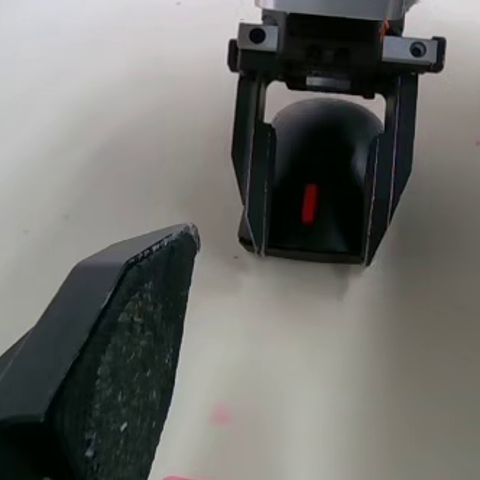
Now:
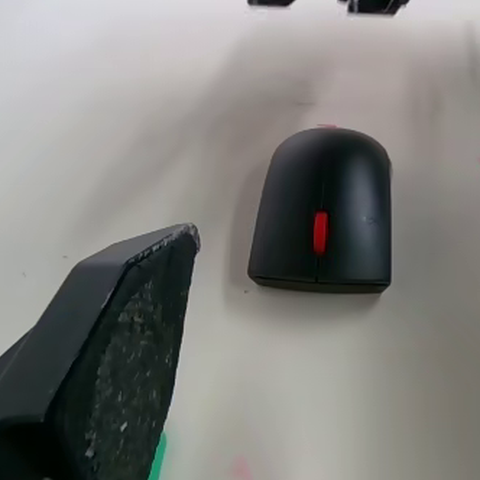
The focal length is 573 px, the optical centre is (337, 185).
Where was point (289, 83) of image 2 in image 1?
hidden
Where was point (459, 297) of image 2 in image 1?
[443, 271]
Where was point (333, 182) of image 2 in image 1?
[326, 156]
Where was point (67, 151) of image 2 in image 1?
[73, 118]
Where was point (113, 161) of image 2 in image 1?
[117, 130]
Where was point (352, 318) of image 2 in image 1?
[337, 286]
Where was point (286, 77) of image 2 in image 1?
hidden
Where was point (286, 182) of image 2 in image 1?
[282, 154]
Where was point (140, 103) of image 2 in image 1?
[147, 76]
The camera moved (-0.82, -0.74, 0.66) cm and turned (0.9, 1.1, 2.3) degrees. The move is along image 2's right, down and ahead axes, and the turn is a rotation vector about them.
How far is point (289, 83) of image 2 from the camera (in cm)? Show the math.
Match in image 1: hidden, so can't triangulate
Depth by eye ≈ 37.7 cm
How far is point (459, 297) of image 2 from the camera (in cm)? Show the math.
Match in image 1: (443, 271)
Lens distortion: small
Without the rotation = (443, 271) rotated by (-0.9, -1.1, -2.3) degrees = (435, 276)
Disparity in x = 435 - 459 = -24 px
Pixels from centre = 435 - 337 = 98 px
Depth = (focal length * move right - pixels from centre * move ahead) / disparity = (573 * (-0.82) - 98 * 0.66) / (-24) = (-469.86 - 64.68) / (-24) = -534.54 / (-24) = 22.3 cm
